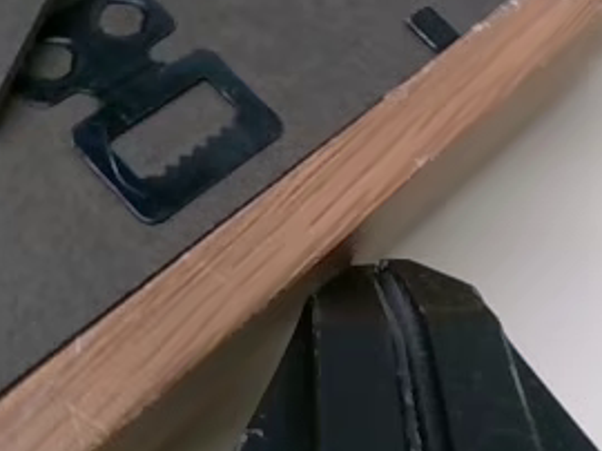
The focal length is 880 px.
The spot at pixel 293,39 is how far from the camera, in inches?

~4.2 inches

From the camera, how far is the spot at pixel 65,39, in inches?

~4.0 inches

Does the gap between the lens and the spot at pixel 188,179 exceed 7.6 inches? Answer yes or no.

no

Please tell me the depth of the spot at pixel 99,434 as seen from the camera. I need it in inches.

~3.0 inches

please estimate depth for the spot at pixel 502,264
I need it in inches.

~4.7 inches

